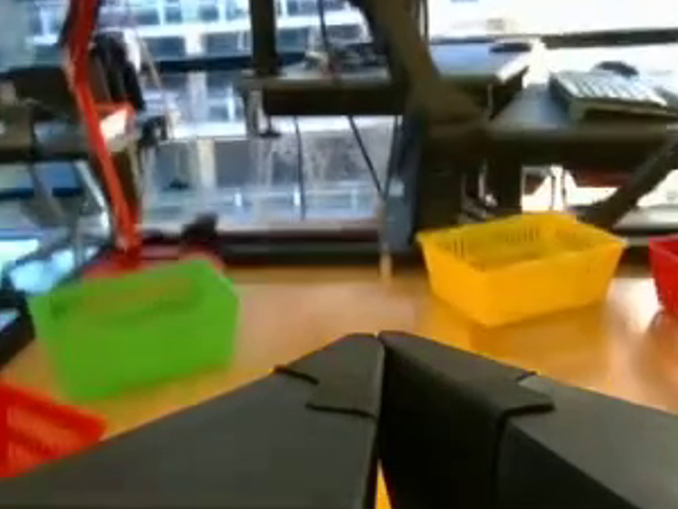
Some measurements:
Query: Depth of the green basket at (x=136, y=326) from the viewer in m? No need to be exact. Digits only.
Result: 0.55
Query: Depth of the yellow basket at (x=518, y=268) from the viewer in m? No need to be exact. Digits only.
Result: 0.61
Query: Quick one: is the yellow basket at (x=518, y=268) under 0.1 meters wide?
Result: No.
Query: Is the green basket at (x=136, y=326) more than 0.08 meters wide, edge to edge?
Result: Yes.
